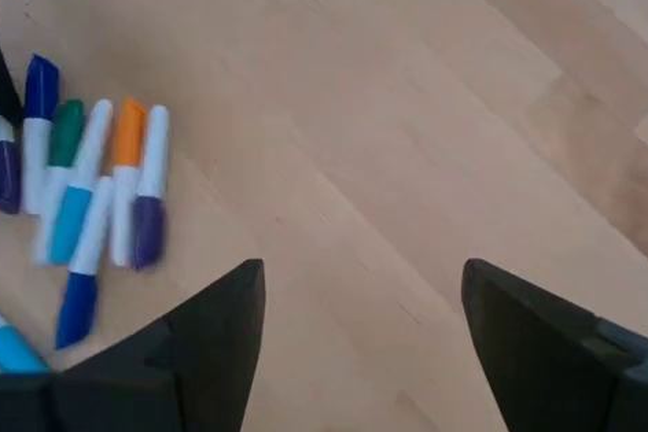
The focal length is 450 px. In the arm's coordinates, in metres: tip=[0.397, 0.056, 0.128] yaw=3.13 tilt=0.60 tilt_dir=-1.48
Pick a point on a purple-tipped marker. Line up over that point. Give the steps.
Purple-tipped marker: pixel (148, 213)
Spot straight below the gripper: (368, 298)
Error right in the image ≈ -0.109 m
Error up in the image ≈ 0.041 m
Image right, in the arm's axes = (cos(yaw), sin(yaw)) = (cos(3.13), sin(3.13)) = (-1.000, 0.012)
Image up, in the arm's axes = (-sin(yaw), cos(yaw)) = (-0.012, -1.000)
Move = error right × image right + error up × image up = -0.109 × (-1.000, 0.012) + 0.041 × (-0.012, -1.000) = (0.109, -0.042) m
Goal = tip + move = (0.397, 0.056) + (0.109, -0.042) = (0.506, 0.014) m
Length of the move = √(0.109² + (-0.042)²) = 0.117 m
Already lined up (within 0.02 m)? 0.117 ≥ 0.02, so no
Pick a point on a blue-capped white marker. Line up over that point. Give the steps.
Blue-capped white marker: pixel (6, 344)
Spot straight below the gripper: (368, 298)
Error right in the image ≈ -0.174 m
Error up in the image ≈ -0.024 m
Image right, in the arm's axes = (cos(yaw), sin(yaw)) = (cos(3.13), sin(3.13)) = (-1.000, 0.012)
Image up, in the arm's axes = (-sin(yaw), cos(yaw)) = (-0.012, -1.000)
Move = error right × image right + error up × image up = -0.174 × (-1.000, 0.012) + (-0.024) × (-0.012, -1.000) = (0.174, 0.022) m
Goal = tip + move = (0.397, 0.056) + (0.174, 0.022) = (0.571, 0.078) m
Length of the move = √(0.174² + 0.022²) = 0.175 m
Already lined up (within 0.02 m)? 0.175 ≥ 0.02, so no
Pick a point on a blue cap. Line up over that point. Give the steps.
Blue cap: pixel (43, 78)
Spot straight below the gripper: (368, 298)
Error right in the image ≈ -0.171 m
Error up in the image ≈ 0.112 m
Image right, in the arm's axes = (cos(yaw), sin(yaw)) = (cos(3.13), sin(3.13)) = (-1.000, 0.012)
Image up, in the arm's axes = (-sin(yaw), cos(yaw)) = (-0.012, -1.000)
Move = error right × image right + error up × image up = -0.171 × (-1.000, 0.012) + 0.112 × (-0.012, -1.000) = (0.170, -0.114) m
Goal = tip + move = (0.397, 0.056) + (0.170, -0.114) = (0.567, -0.058) m
Length of the move = √(0.170² + (-0.114)²) = 0.205 m
Already lined up (within 0.02 m)? 0.205 ≥ 0.02, so no
